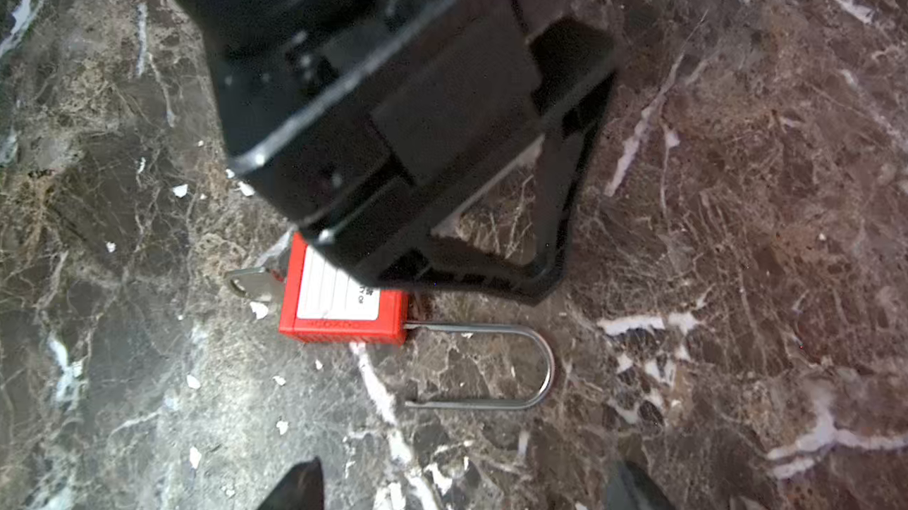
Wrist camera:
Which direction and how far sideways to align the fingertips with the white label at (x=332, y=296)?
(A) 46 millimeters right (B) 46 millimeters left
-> B
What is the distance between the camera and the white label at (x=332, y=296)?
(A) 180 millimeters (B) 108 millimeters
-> A
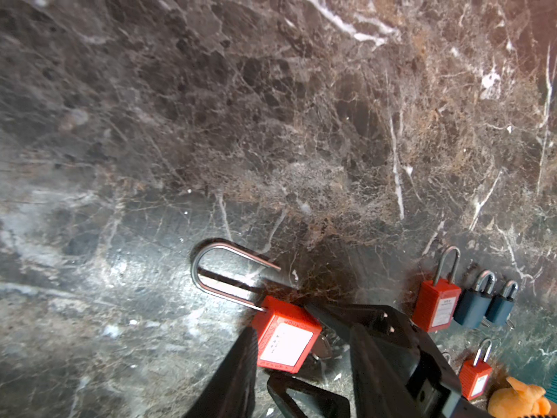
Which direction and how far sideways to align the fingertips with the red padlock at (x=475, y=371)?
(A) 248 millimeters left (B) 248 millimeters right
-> B
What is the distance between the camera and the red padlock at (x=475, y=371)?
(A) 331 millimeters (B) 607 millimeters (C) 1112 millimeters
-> A
